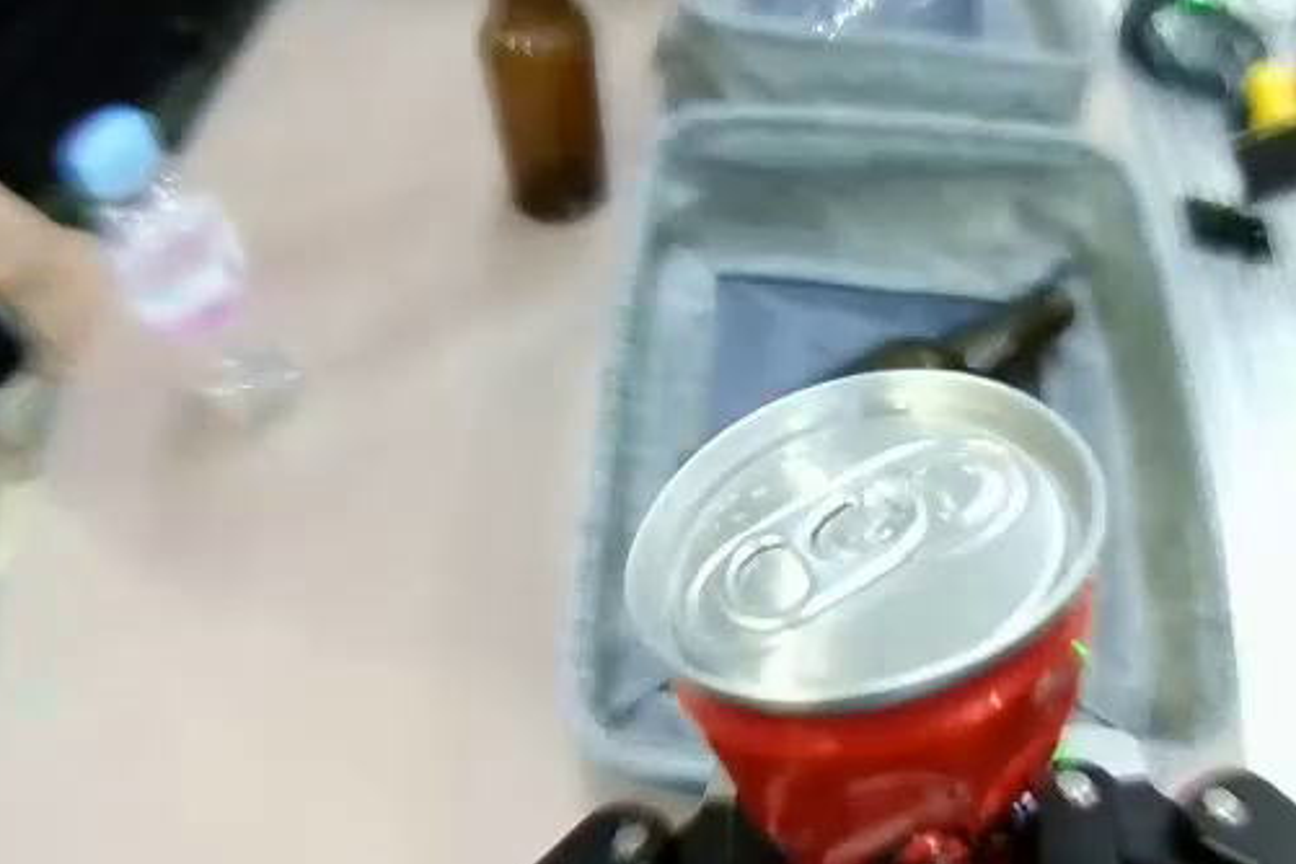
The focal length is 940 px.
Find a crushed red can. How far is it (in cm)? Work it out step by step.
Position in the image: (860, 572)
Edges: (696, 724), (1102, 485)
Span in pixels = sqrt((1102 - 696)**2 + (724 - 485)**2) = 471 px
Real span ~ 4.8 cm
Distance = focal length * real span / span in pixels = 940 * 4.8 / 471 = 9.6 cm
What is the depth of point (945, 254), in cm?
44.6
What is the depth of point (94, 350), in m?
0.427
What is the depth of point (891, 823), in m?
0.089
